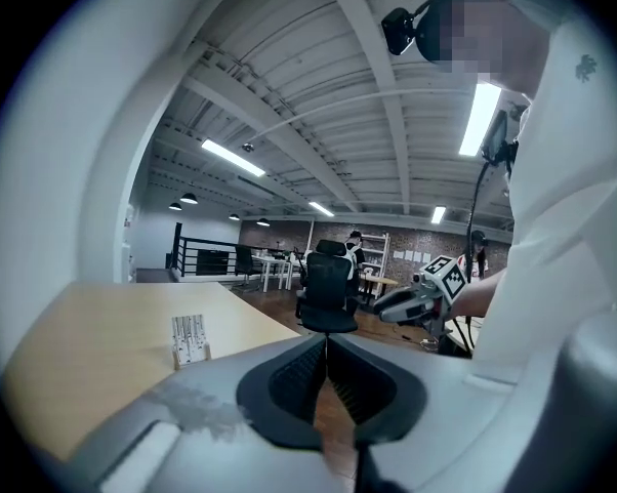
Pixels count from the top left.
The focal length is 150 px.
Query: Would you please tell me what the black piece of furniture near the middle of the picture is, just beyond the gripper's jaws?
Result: It is a black office chair with a headrest.
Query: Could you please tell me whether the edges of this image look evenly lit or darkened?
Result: The edges are darkened, with black showing in the corners.
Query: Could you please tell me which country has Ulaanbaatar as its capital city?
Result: Mongolia
Query: Let me know the depth of the point at (191, 339).
Result: 0.33 m.
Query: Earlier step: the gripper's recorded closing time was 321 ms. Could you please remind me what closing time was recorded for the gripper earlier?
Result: 321 ms
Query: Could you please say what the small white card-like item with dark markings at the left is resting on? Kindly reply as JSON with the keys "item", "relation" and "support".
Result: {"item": "small white card-like item with dark markings", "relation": "on", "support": "light wooden table"}
